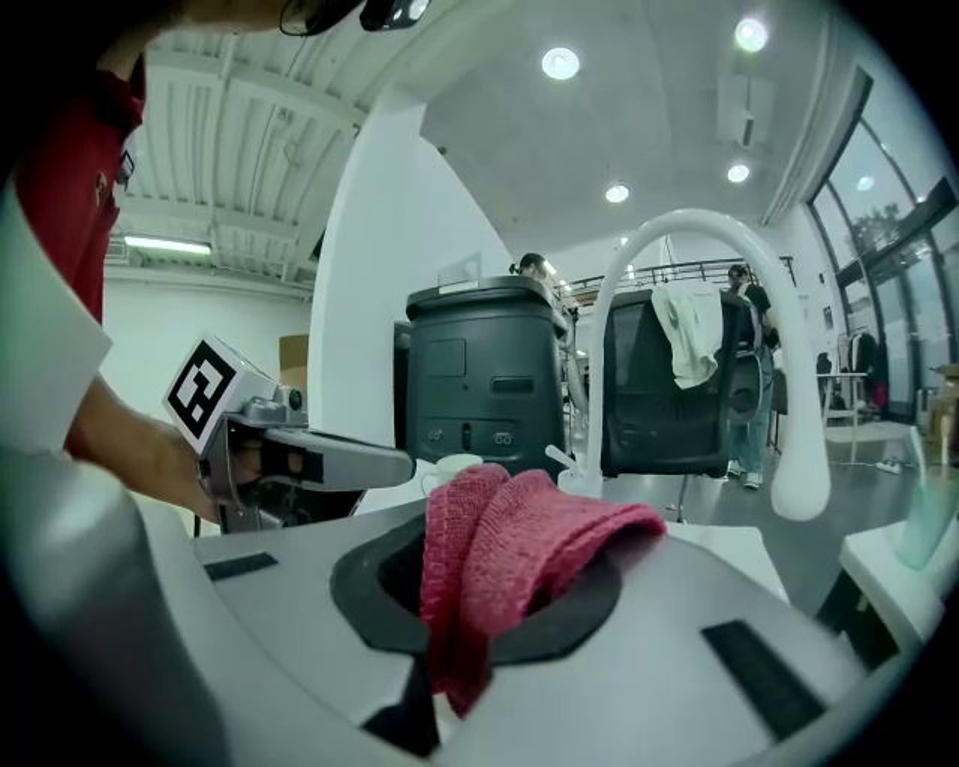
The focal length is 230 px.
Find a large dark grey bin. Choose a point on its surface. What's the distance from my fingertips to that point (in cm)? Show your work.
Where the fingertips would meet: pixel (467, 487), depth ≈ 10.7 cm
Large dark grey bin: pixel (484, 393), depth ≈ 68.6 cm
Forward = object depth − fingertip depth = 68.6 − 10.7 = 57.9 cm
Right of the fingertips ≈ 1.6 cm
Down from the fingertips ≈ -1.5 cm
Total distance = √(forward² + right² + down²) = √(57.9² + 1.6² + (-1.5)²) = 57.9 cm
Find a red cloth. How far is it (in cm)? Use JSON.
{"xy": [504, 520], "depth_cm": 6.8}
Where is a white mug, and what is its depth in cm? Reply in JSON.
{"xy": [447, 468], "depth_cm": 36.4}
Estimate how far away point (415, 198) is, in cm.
181.3
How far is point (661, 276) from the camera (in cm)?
415.7
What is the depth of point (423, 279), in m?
1.904
